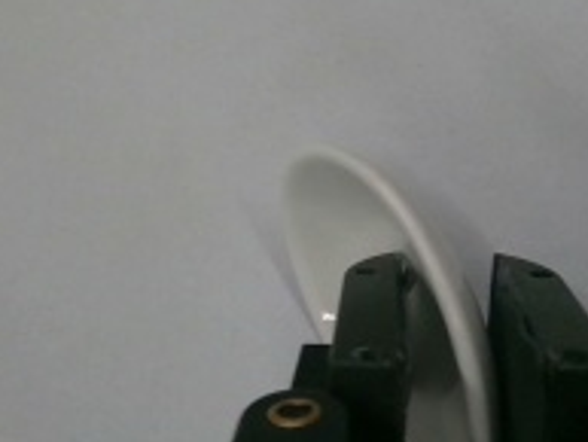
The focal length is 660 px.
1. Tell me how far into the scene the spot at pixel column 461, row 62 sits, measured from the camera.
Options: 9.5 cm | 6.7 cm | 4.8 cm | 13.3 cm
13.3 cm
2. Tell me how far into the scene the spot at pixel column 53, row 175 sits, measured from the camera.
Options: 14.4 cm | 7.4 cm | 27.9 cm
14.4 cm
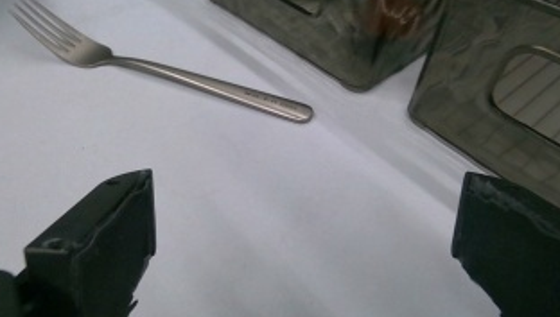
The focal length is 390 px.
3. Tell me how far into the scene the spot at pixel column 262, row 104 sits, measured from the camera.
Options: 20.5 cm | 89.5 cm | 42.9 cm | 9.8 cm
20.5 cm
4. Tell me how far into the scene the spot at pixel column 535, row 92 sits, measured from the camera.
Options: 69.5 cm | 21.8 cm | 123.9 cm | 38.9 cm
21.8 cm
